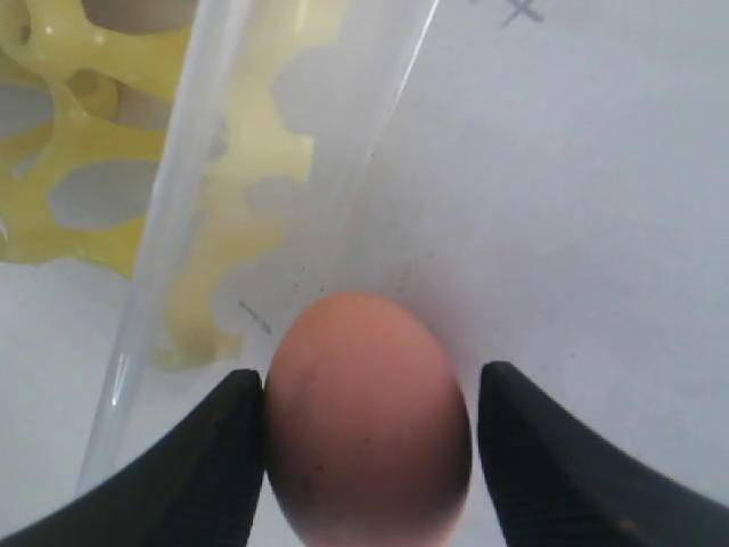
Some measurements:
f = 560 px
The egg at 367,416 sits 99mm from the camera.
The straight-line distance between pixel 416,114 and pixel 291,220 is 43mm.
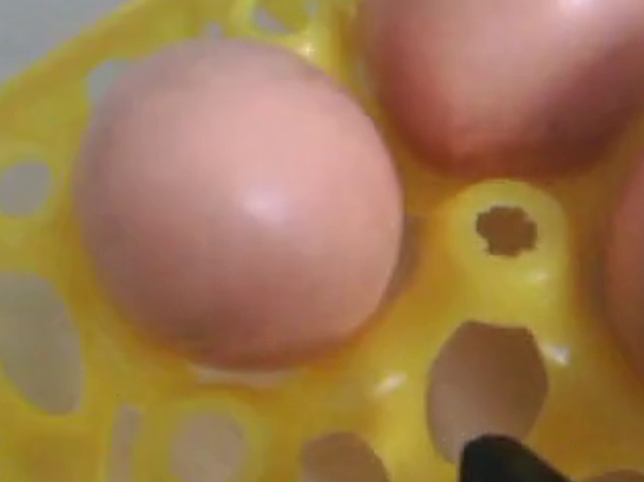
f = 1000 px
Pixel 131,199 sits 123mm from the camera.
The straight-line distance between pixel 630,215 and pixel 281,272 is 43mm.
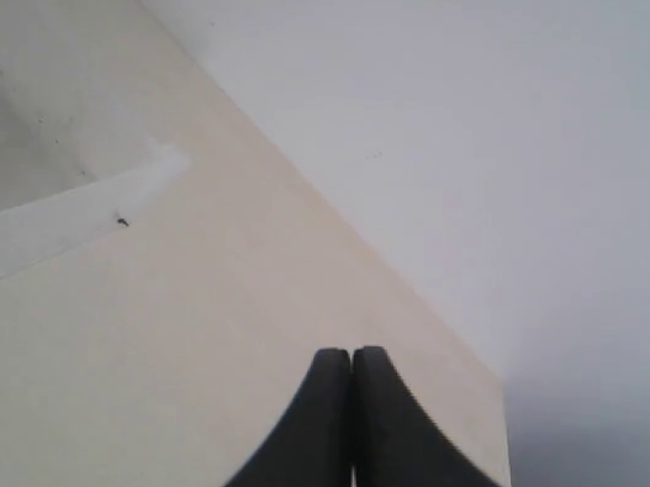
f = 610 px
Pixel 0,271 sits 342mm from the camera.
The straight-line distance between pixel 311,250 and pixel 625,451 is 493mm.
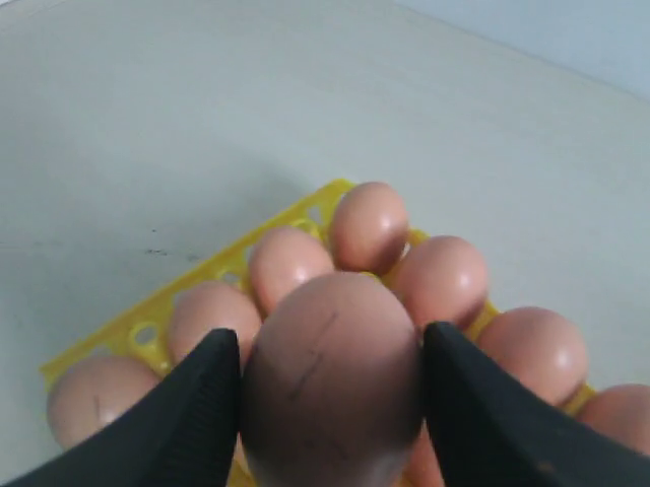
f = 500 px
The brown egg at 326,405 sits 94mm from the camera.
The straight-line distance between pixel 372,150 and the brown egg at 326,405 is 301mm.
